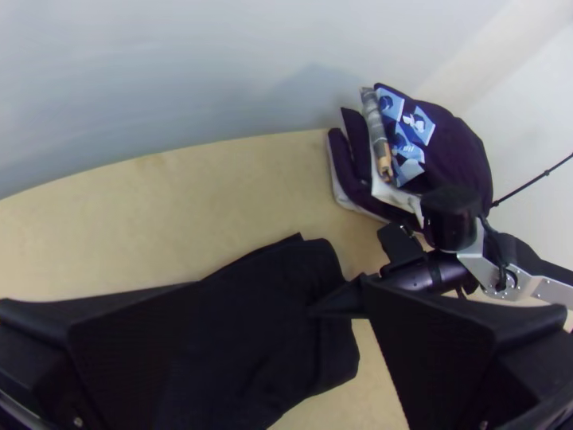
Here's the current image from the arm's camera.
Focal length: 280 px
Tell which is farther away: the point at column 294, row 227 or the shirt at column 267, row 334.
the point at column 294, row 227
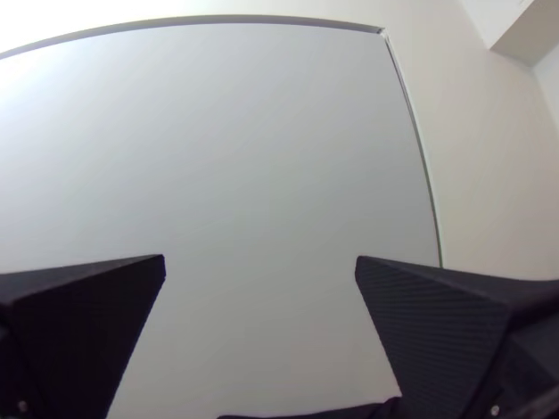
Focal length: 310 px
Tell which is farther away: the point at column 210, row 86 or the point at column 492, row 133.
the point at column 492, row 133
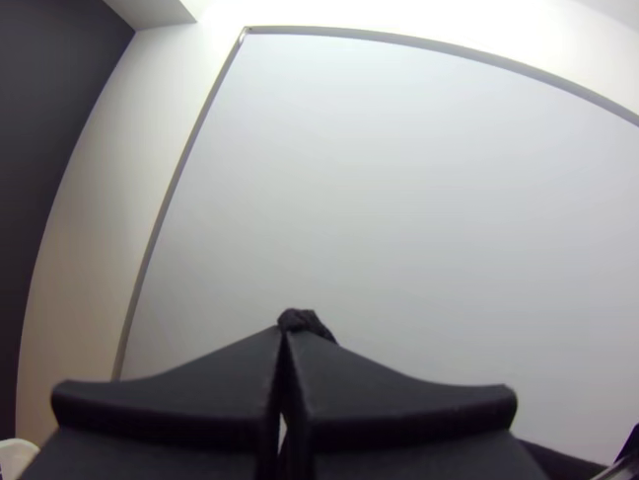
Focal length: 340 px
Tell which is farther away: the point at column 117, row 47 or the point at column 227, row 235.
the point at column 117, row 47
